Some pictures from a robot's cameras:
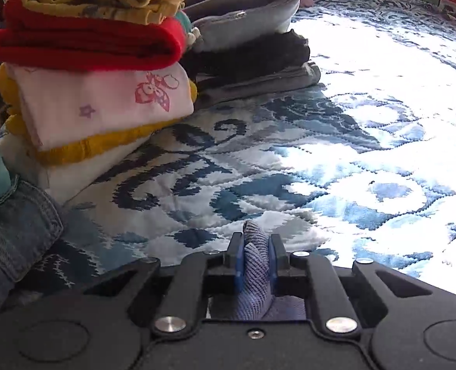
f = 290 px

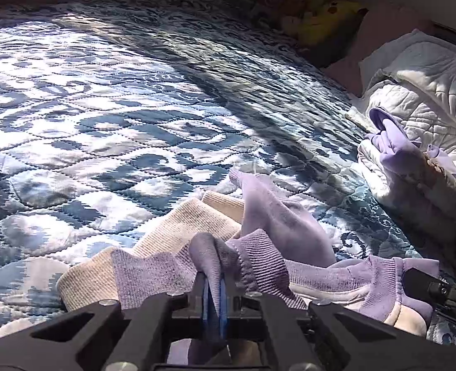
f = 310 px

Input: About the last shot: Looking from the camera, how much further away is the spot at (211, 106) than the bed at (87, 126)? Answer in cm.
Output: 16.3 centimetres
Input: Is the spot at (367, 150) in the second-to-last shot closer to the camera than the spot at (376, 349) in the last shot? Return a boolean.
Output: false
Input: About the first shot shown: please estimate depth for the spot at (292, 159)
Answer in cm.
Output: 26.5 centimetres
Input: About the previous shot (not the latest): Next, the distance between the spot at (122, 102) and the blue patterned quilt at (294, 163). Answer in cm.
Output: 15.9 centimetres
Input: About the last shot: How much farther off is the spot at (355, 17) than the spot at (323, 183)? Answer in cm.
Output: 88.5 centimetres
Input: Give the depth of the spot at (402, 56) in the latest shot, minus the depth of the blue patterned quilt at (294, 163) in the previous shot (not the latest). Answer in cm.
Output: 59.9 centimetres
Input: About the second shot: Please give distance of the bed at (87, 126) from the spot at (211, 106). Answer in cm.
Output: 21.5 centimetres
